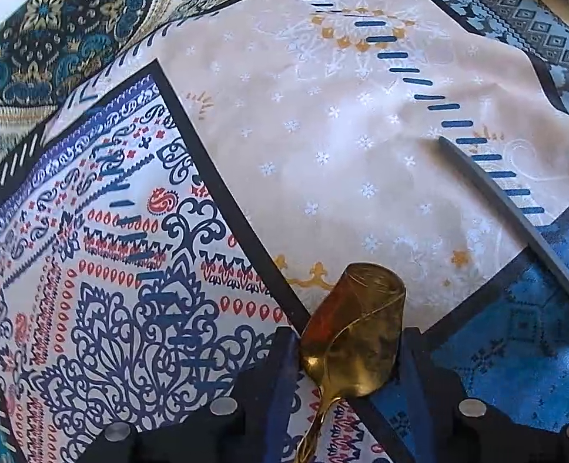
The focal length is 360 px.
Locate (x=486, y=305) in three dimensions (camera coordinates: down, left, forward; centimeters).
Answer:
(2.8, -7.5, 11.8)

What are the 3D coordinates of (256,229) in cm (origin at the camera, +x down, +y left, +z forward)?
(-0.1, 1.1, 14.1)

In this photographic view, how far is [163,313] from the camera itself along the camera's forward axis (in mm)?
138

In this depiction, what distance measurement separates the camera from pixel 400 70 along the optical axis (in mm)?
157

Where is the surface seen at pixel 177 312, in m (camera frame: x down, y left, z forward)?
(0.031, 0.043, 0.137)

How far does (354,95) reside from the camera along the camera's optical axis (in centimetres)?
15.5

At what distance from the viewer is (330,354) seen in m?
0.112

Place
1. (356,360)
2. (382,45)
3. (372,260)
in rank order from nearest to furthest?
1. (356,360)
2. (372,260)
3. (382,45)

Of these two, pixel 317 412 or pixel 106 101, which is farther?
pixel 106 101

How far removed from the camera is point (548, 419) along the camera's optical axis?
9.8 centimetres

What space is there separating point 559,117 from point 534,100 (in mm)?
16

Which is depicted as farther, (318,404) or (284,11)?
(284,11)

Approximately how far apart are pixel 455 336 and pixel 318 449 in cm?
6.5

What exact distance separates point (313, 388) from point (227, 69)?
15.4 centimetres

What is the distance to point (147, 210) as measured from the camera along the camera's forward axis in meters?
0.155

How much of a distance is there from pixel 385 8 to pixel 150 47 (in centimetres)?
13.9

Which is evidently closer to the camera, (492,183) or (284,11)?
(492,183)

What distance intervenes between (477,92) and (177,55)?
0.521ft

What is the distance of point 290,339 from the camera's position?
0.111m

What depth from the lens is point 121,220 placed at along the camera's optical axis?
158 millimetres

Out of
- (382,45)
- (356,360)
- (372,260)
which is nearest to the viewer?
(356,360)

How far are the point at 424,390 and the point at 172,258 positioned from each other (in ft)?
0.350

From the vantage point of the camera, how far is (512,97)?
0.142 metres
